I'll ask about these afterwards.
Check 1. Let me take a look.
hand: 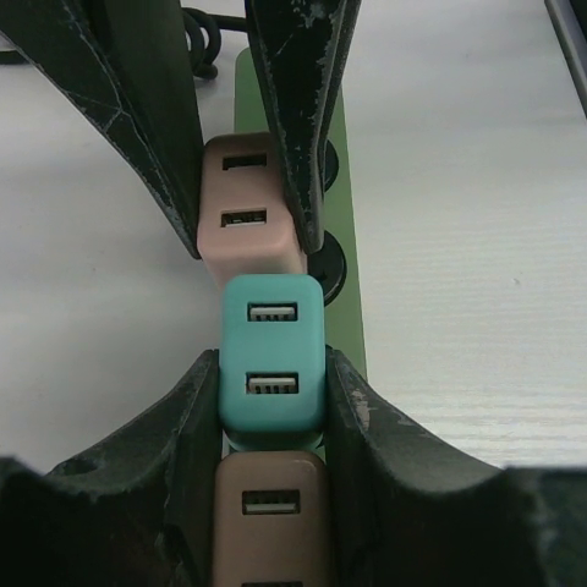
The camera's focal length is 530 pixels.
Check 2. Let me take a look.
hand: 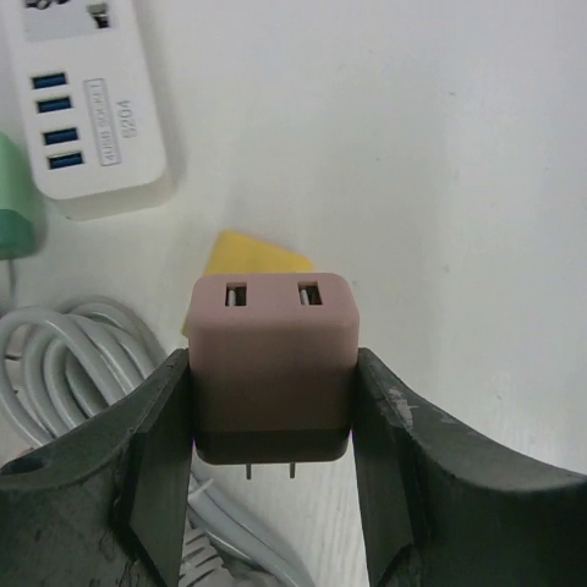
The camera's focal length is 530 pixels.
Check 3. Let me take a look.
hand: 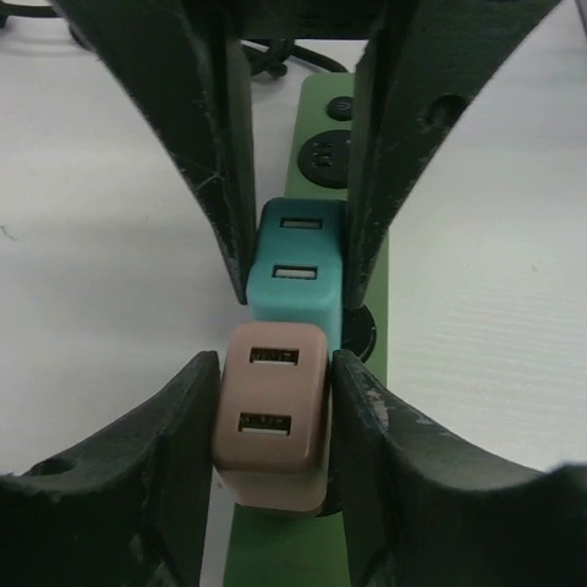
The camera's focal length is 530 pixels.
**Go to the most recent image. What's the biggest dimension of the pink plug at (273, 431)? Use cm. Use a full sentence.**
The estimate for the length of the pink plug at (273, 431) is 4.8 cm.

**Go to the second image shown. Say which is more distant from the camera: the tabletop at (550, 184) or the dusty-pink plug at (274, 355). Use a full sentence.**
Of the two, the tabletop at (550, 184) and the dusty-pink plug at (274, 355), the farther is the tabletop.

